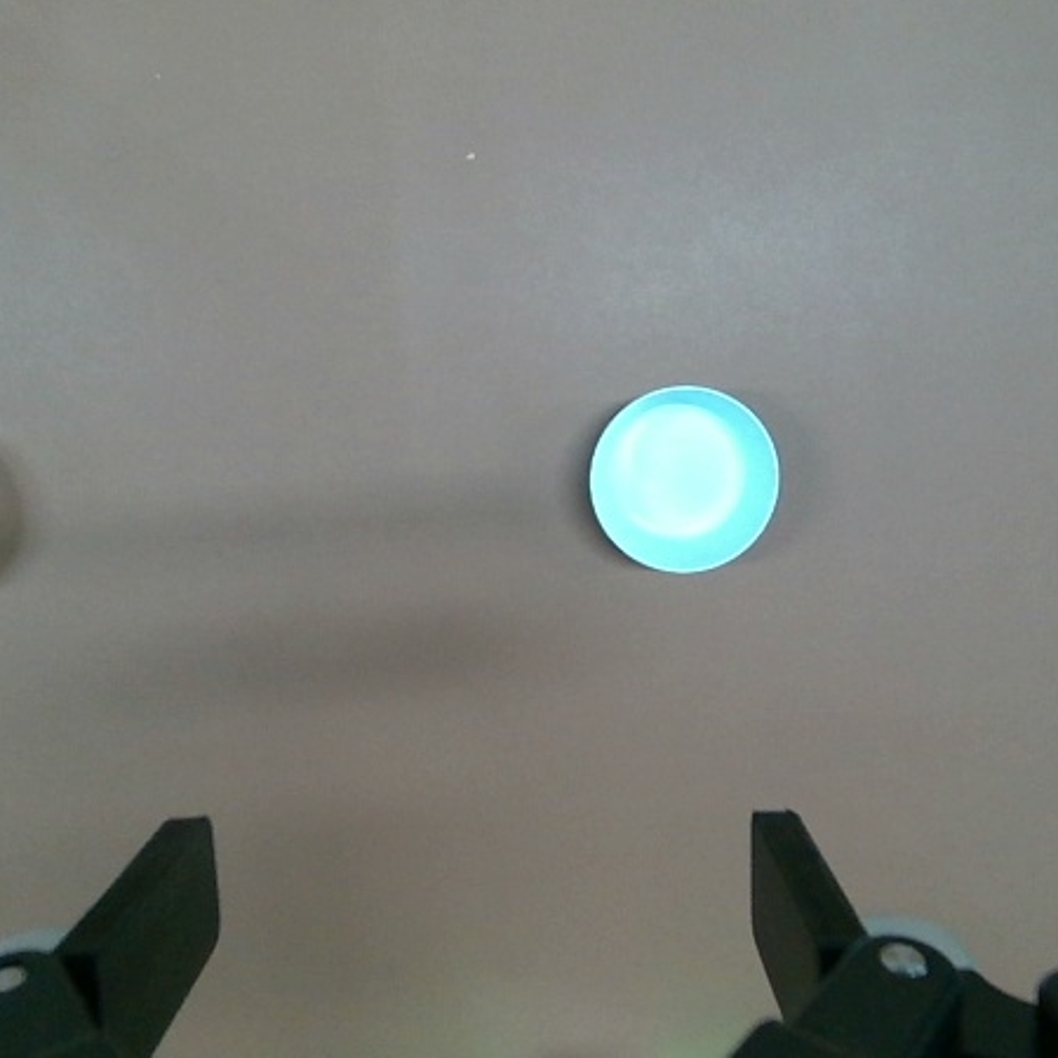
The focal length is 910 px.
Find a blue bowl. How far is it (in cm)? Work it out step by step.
Position in the image: (687, 459)
Edge pixels: (591, 479), (779, 479)
Span in pixels = 779 - 591 = 188 px
True span ≈ 12.2 cm
Distance = focal length × true span / span in pixels = 910 × 12.2 / 188 = 59.1 cm
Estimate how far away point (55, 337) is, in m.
0.615
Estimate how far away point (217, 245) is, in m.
0.602
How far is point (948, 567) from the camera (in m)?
0.620
